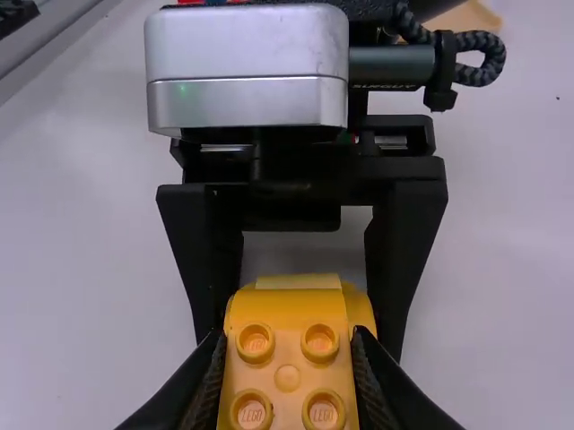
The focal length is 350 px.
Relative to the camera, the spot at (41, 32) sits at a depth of 0.373 meters.
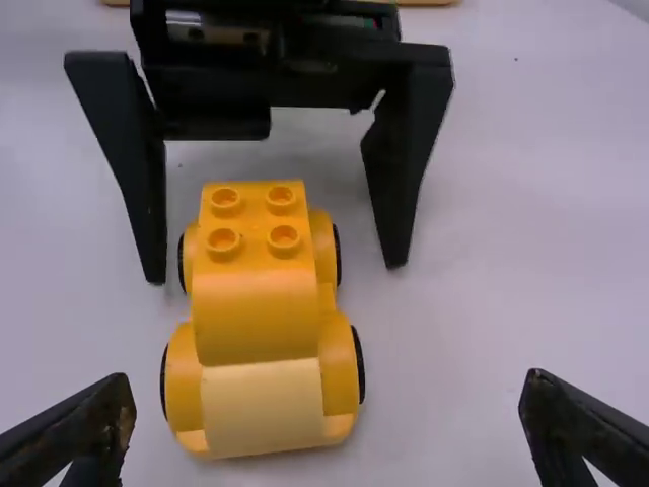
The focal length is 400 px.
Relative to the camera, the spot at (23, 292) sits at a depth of 0.166 meters.
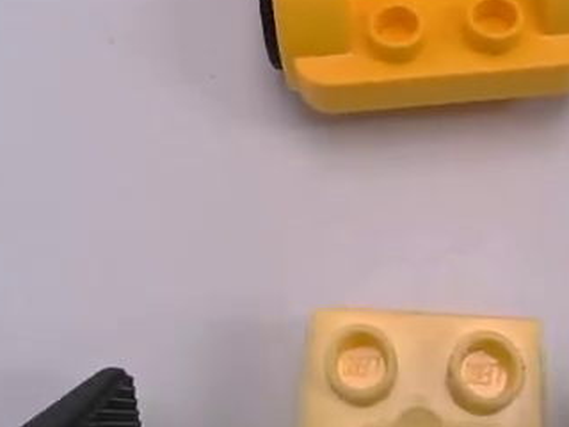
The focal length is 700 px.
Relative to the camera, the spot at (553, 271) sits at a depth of 0.115 meters.
